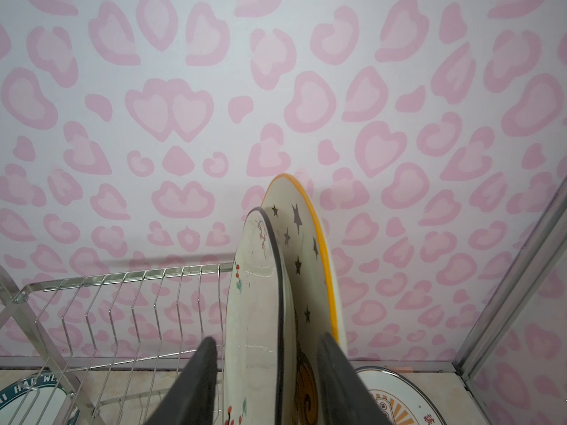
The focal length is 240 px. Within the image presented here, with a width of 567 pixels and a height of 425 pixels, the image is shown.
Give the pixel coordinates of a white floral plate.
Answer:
[256,294]

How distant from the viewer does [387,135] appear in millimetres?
355

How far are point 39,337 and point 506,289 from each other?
748mm

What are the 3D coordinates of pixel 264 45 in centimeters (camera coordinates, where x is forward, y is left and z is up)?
(30.0, 2.6, 19.7)

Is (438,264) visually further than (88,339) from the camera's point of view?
No

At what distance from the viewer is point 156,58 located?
296 mm

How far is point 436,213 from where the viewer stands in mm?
413

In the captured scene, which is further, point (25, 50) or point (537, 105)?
point (537, 105)

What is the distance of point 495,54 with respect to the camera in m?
0.318

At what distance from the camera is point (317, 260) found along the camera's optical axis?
10.9cm

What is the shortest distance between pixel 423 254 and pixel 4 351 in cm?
93.3

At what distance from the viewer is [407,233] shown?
429 millimetres

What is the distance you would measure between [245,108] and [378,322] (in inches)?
18.86

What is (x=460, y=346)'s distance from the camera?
57.1cm

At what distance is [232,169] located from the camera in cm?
36.4

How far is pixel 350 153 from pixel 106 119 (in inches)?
14.00

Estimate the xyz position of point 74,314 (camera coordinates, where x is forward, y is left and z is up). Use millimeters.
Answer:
(469, 444, -203)

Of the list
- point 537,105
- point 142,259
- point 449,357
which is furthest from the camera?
point 449,357
